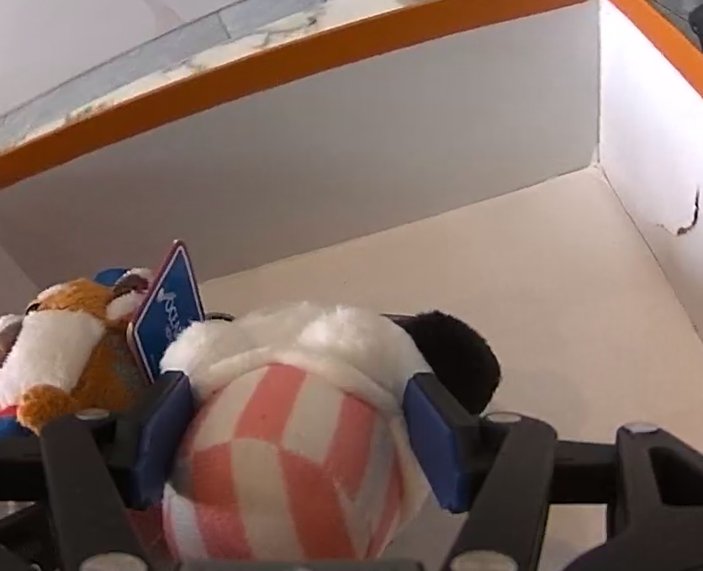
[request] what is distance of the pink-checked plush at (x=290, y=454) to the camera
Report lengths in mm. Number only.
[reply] 107
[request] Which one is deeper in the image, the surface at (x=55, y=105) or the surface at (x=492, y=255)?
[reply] surface at (x=55, y=105)
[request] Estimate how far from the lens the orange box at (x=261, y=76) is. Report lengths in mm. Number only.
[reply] 233
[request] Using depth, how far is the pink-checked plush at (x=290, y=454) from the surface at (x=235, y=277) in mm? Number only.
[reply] 220
